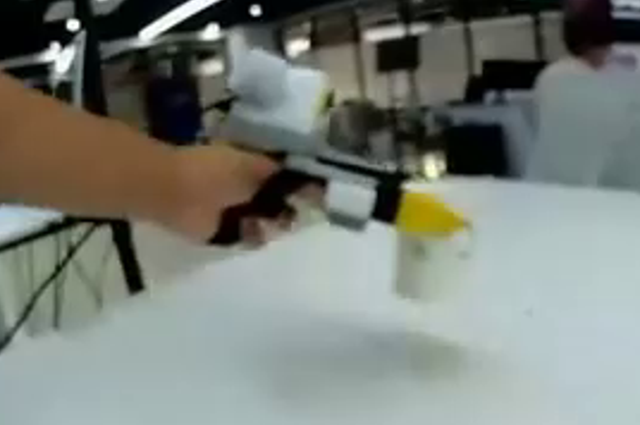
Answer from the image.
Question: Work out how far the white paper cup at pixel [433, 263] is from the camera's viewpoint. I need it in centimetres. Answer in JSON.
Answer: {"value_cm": 36.9}

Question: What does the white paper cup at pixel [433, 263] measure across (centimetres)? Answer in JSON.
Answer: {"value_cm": 5.2}

